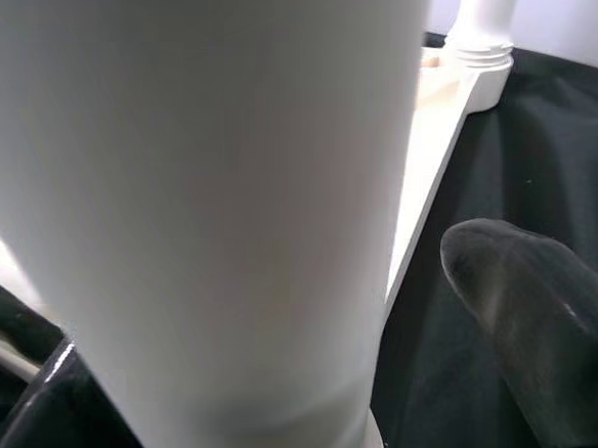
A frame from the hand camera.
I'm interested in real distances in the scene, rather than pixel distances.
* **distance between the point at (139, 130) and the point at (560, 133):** 353 mm.
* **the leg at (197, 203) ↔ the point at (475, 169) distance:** 266 mm.
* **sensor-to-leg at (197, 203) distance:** 48 mm.
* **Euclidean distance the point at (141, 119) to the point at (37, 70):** 10 mm.
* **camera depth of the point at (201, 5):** 38 mm.
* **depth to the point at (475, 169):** 277 mm.
